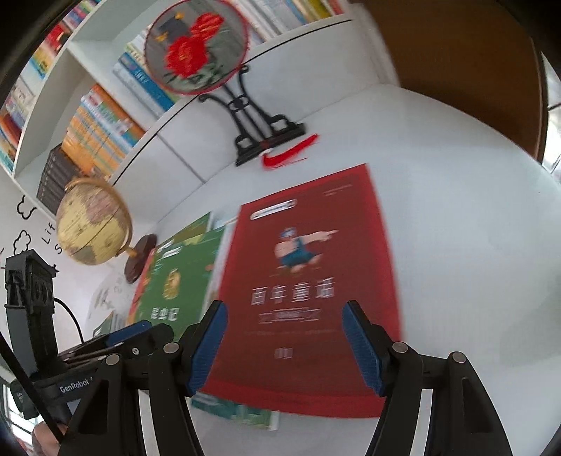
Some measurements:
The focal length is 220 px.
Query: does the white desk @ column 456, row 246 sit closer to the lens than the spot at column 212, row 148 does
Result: yep
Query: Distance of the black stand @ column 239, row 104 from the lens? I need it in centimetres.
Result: 31.8 centimetres
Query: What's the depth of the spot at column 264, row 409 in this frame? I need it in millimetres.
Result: 135 millimetres
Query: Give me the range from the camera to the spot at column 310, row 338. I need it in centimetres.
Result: 14.4 centimetres
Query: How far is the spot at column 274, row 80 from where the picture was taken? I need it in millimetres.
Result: 331 millimetres
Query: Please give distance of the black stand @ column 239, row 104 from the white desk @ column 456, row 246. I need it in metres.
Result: 0.383 metres
